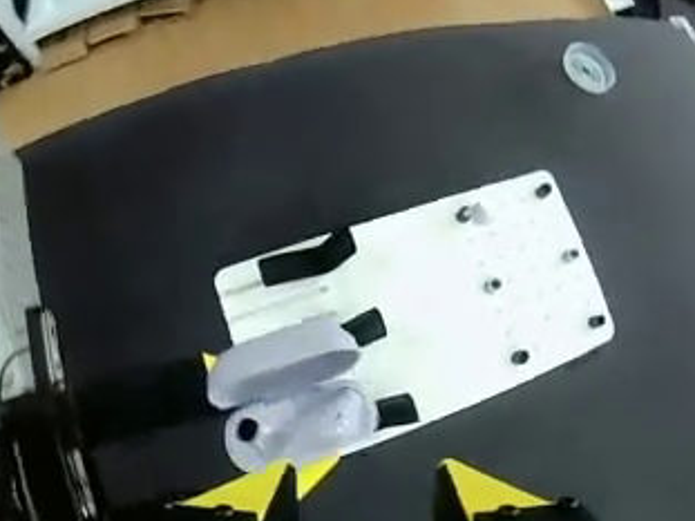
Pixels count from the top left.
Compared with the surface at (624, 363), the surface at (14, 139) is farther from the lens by 82.9 cm.
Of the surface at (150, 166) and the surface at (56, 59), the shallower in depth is the surface at (150, 166).
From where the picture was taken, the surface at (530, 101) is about 42.0 cm away.
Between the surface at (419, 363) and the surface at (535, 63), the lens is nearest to the surface at (419, 363).
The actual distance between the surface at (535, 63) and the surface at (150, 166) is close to 38.4 cm.
